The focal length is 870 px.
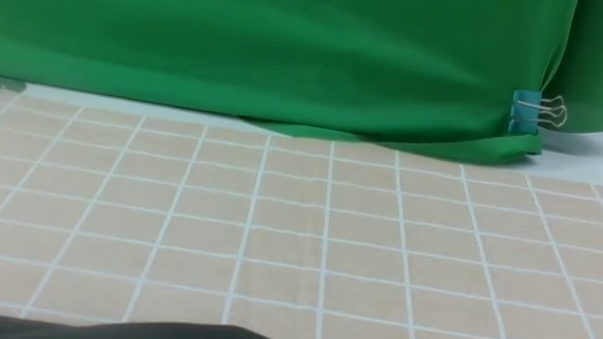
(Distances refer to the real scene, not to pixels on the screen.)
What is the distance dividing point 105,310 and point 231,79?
11.03 inches

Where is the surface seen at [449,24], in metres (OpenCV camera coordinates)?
(0.102, -0.100, 0.611)

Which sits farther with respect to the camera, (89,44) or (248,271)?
(89,44)

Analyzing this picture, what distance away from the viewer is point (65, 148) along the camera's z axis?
0.55 m

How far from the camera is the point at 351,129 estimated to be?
0.66 metres

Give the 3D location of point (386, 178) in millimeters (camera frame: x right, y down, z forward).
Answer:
(55, 6, 565)

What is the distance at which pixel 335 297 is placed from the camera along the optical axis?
43.9 cm

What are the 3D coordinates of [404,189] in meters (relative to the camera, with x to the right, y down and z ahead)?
(0.065, 0.013, 0.553)

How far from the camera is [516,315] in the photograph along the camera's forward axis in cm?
44.4

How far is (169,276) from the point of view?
0.44 metres

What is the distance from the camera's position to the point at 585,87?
0.62 meters

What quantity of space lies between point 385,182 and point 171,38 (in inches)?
7.91

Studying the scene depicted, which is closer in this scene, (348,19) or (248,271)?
(248,271)

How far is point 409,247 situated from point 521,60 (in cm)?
19.1

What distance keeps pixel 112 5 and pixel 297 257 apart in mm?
273

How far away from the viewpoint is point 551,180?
1.930 feet

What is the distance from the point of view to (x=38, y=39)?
0.65m

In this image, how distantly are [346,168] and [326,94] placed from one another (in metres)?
0.09

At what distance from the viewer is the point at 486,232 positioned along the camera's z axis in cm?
51.6

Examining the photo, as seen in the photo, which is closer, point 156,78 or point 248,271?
point 248,271

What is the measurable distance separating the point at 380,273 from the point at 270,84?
0.23m
